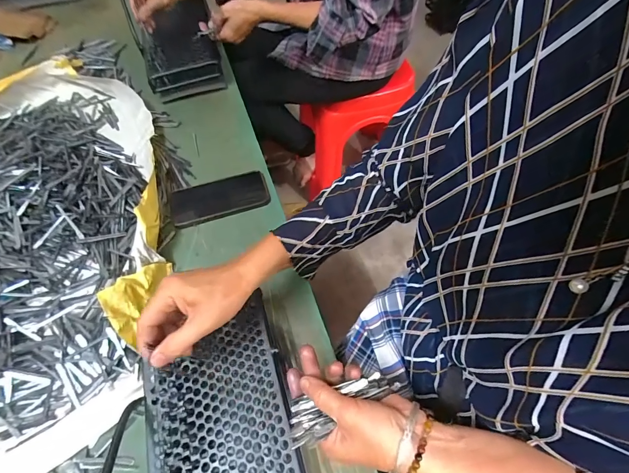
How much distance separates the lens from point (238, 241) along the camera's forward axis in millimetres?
554

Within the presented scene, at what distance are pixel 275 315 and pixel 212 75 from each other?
22.02 inches

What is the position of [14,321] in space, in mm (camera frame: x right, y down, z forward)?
(-412, 117, 449)

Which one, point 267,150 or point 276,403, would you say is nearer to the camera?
point 276,403

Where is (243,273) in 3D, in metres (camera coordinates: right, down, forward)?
(-0.071, 0.037, 0.331)

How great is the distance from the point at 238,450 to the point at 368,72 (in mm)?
819

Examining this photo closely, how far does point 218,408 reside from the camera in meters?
0.349

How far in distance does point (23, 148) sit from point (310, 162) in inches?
31.29

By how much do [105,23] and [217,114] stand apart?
802 millimetres

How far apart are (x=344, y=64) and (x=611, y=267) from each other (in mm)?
741

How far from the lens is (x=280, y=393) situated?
35.3cm

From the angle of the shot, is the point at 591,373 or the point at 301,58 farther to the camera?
the point at 301,58

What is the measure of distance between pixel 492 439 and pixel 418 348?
13.8cm

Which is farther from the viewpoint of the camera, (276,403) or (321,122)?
(321,122)

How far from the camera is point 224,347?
15.04 inches

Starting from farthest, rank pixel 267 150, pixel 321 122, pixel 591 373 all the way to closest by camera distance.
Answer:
pixel 267 150 > pixel 321 122 > pixel 591 373

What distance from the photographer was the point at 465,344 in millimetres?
305

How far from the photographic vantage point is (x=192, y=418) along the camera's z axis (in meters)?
0.344

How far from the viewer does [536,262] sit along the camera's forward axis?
239mm

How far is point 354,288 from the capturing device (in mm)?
1151

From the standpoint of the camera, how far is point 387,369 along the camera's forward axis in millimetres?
439

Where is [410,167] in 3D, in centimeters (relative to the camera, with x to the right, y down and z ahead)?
(10.5, -7.5, 35.7)

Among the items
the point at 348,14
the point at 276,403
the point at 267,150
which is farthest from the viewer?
the point at 267,150
